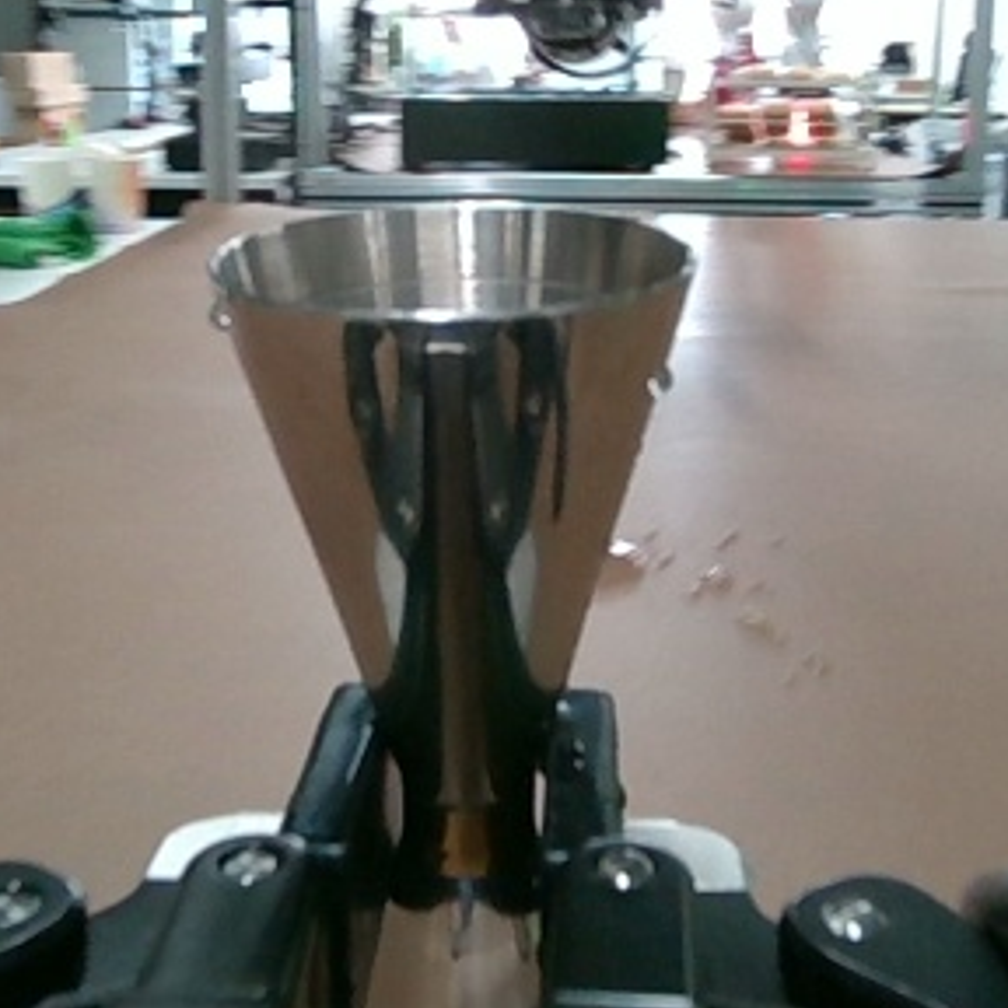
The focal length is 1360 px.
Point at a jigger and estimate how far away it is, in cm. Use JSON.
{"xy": [453, 365], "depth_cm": 11.2}
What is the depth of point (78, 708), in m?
0.418
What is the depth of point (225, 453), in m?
0.685
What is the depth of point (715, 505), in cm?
62.4
